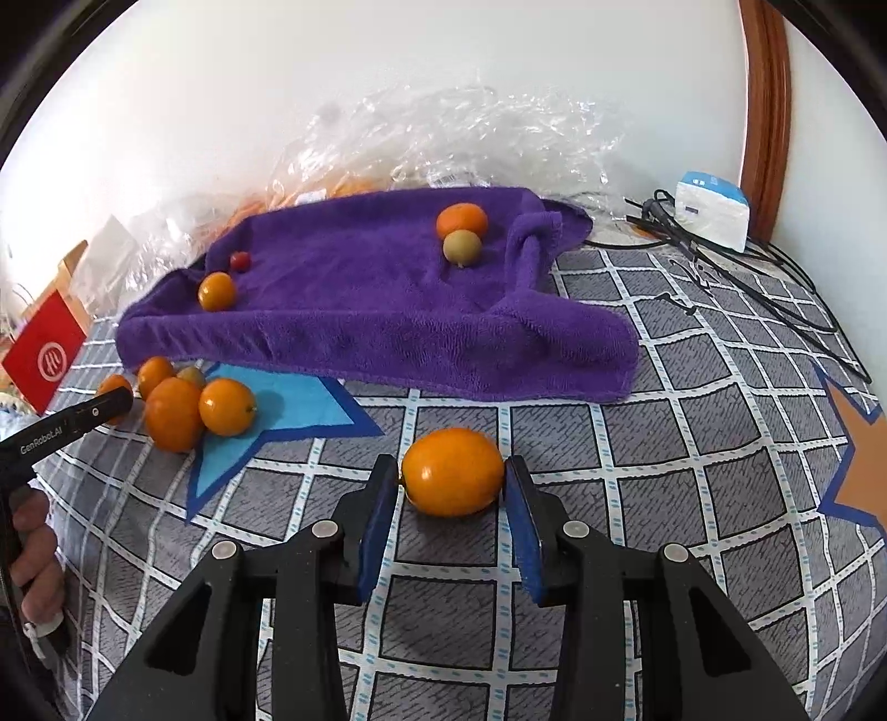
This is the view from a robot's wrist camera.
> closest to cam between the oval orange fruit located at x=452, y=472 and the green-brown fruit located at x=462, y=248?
oval orange fruit
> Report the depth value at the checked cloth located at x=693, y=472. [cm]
11
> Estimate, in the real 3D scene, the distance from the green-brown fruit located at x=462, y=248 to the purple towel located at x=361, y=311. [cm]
10
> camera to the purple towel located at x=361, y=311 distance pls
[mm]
151
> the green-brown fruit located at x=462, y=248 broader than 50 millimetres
No
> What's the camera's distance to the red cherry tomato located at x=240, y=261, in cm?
28
